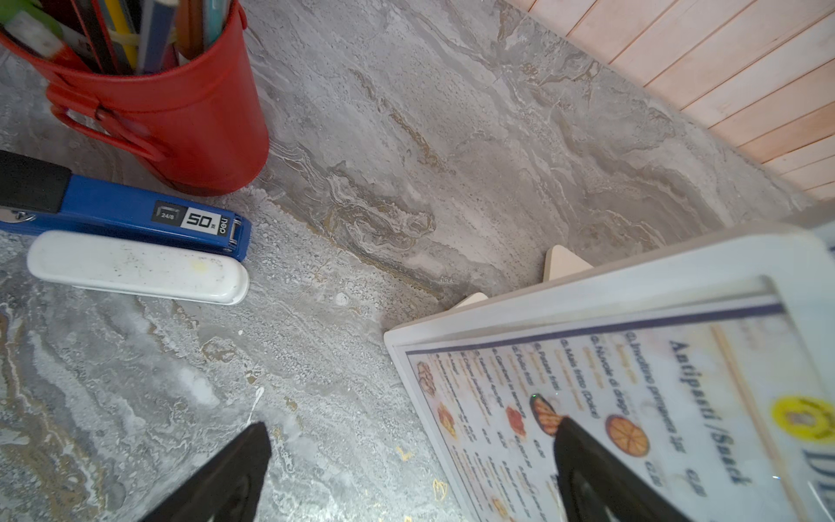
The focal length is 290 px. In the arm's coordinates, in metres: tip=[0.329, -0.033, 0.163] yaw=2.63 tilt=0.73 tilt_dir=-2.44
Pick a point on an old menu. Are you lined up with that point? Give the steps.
Old menu: pixel (642, 376)
Going straight down, the gripper lands at: (354, 372)
Error right in the picture ~ 0.092 m
Error up in the picture ~ 0.014 m
Picture right, in the arm's axes = (cos(yaw), sin(yaw)) = (cos(2.63), sin(2.63)) = (-0.872, 0.490)
Picture up, in the arm's axes = (-sin(yaw), cos(yaw)) = (-0.490, -0.872)
Move = error right * picture right + error up * picture up = 0.092 * (-0.872, 0.490) + 0.014 * (-0.490, -0.872) = (-0.087, 0.033) m
New position = tip + move = (0.329, -0.033) + (-0.087, 0.033) = (0.242, 0.000) m
Distance to move = sqrt((-0.087)**2 + 0.033**2) = 0.093 m
Lined up (within 0.02 m)? 0.093 >= 0.02, so no
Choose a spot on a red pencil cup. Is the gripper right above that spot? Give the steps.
Red pencil cup: pixel (184, 116)
Going straight down, the gripper lands at: (354, 372)
Error right in the picture ~ -0.100 m
Error up in the picture ~ 0.130 m
Picture right, in the arm's axes = (cos(yaw), sin(yaw)) = (cos(2.63), sin(2.63)) = (-0.872, 0.490)
Picture up, in the arm's axes = (-sin(yaw), cos(yaw)) = (-0.490, -0.872)
Move = error right * picture right + error up * picture up = -0.100 * (-0.872, 0.490) + 0.130 * (-0.490, -0.872) = (0.023, -0.162) m
New position = tip + move = (0.329, -0.033) + (0.023, -0.162) = (0.352, -0.195) m
Distance to move = sqrt(0.023**2 + (-0.162)**2) = 0.164 m
Lined up (within 0.02 m)? 0.164 >= 0.02, so no
